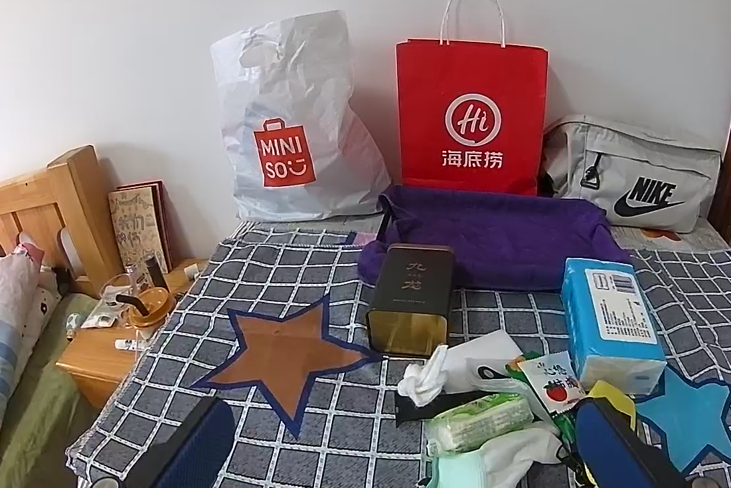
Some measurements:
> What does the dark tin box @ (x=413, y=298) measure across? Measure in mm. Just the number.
78
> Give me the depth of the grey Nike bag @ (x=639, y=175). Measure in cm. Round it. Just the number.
59
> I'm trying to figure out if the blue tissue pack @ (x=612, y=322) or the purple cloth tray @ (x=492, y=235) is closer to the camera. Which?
blue tissue pack
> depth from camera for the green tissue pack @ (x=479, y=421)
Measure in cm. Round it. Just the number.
29
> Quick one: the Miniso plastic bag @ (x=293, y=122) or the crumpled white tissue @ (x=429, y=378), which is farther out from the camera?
Miniso plastic bag
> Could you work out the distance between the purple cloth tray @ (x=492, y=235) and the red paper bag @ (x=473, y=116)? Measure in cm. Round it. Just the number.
19
